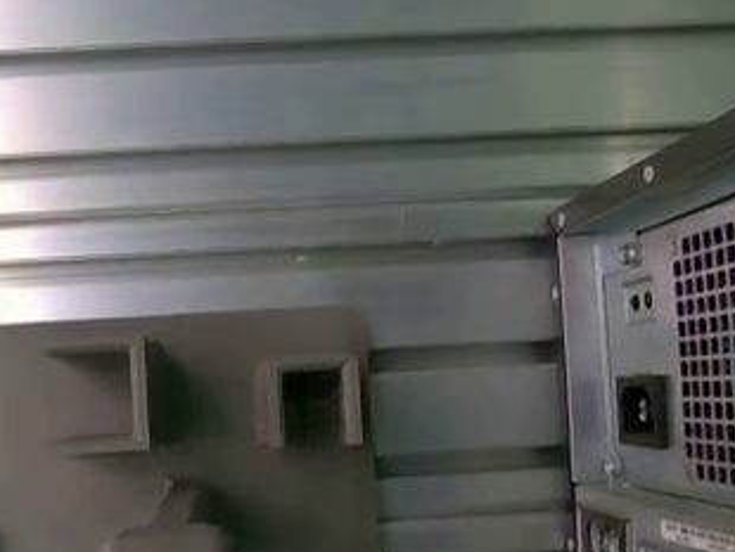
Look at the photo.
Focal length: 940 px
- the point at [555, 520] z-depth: 35 centimetres
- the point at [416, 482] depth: 35 centimetres
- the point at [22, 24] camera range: 35 centimetres
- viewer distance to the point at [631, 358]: 33 centimetres
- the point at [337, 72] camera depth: 36 centimetres
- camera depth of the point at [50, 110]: 35 centimetres
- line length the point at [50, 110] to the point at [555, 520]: 24 centimetres
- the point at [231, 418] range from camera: 33 centimetres
